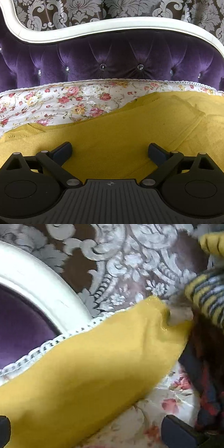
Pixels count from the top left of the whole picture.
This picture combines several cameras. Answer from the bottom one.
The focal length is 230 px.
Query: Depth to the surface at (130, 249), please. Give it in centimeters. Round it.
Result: Around 23 centimeters
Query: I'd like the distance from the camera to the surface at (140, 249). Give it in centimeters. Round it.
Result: Around 23 centimeters
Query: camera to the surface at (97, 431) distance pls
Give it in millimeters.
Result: Around 145 millimeters
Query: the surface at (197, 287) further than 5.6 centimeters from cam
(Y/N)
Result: Y
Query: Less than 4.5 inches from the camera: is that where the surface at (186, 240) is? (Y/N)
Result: N
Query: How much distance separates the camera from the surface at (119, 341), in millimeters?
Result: Around 211 millimeters
